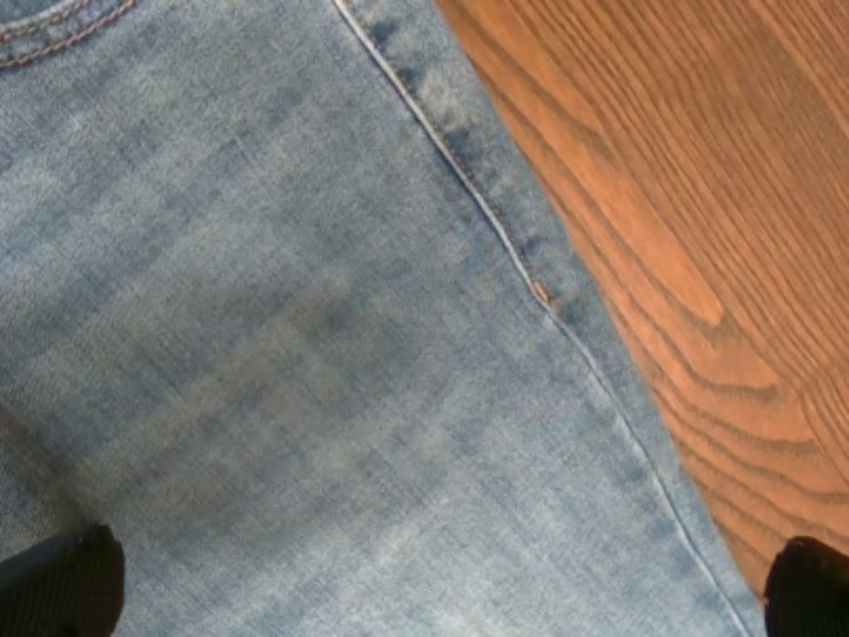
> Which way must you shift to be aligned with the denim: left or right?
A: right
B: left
B: left
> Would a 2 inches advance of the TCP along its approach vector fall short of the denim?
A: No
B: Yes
B: Yes
